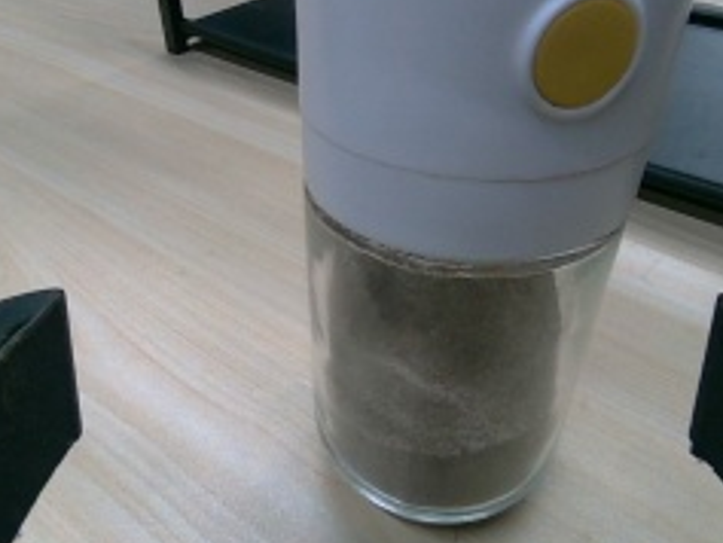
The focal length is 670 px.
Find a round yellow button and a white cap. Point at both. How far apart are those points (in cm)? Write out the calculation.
Round yellow button: pixel (587, 47), depth ≈ 7.9 cm
White cap: pixel (492, 13), depth ≈ 7.6 cm
Difference across the image ≈ 1.2 cm
Depth difference = 7.9 - 7.6 = 0.3 cm
Straight-line distance = sqrt(difference across the image^2 + depth difference^2) = sqrt(1.2^2 + 0.3^2) = 1.2 cm
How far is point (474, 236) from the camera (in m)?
0.096
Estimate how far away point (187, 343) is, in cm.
19.9
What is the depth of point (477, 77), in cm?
8.1
